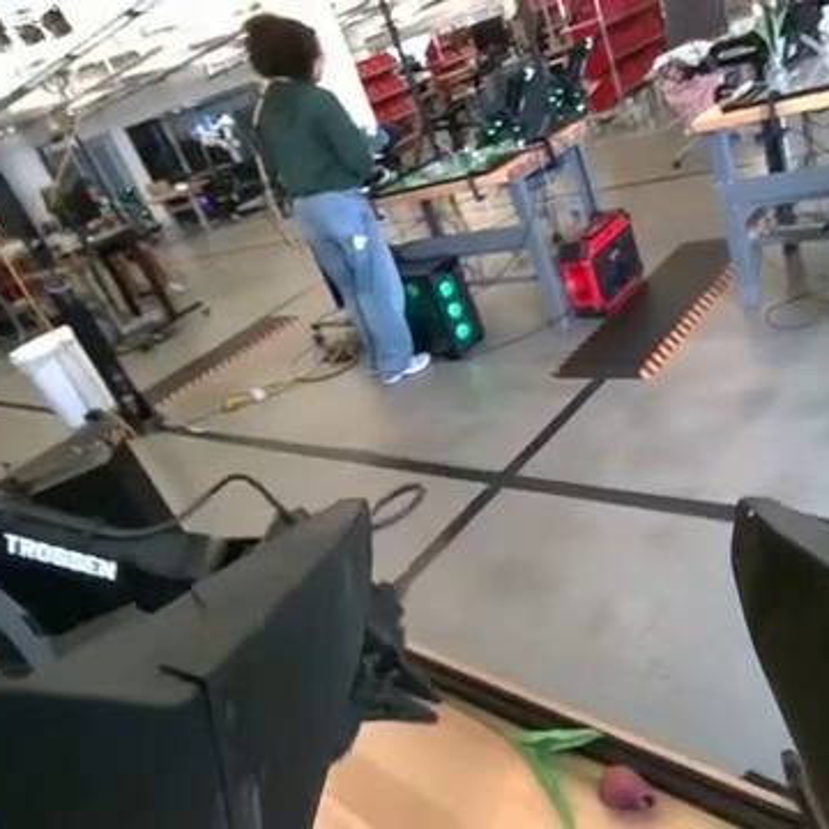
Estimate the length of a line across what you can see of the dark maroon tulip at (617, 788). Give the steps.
True size ≈ 4.8 cm
Edges: (597, 786), (654, 792)
Apparent size = √((654 − 597)² + (792 − 786)²) = 57 px
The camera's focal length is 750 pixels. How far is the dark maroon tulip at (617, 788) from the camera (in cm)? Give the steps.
Depth = focal length × true size ÷ apparent size = 750 × 4.8 ÷ 57 = 63.2 cm
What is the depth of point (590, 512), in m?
2.415
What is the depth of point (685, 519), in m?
2.241
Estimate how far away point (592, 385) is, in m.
3.148
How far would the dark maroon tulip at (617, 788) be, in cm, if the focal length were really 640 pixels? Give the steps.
Depth = focal length × true size ÷ apparent size = 640 × 4.8 ÷ 57 = 53.9 cm
